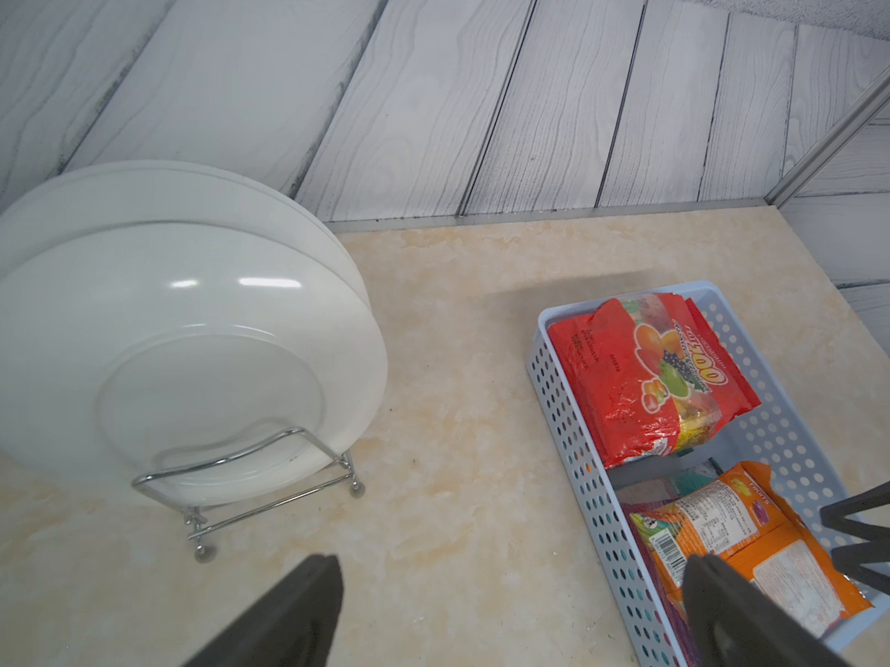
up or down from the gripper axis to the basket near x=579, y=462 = Down
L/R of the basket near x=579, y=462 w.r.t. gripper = Right
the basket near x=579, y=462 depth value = 35.9cm
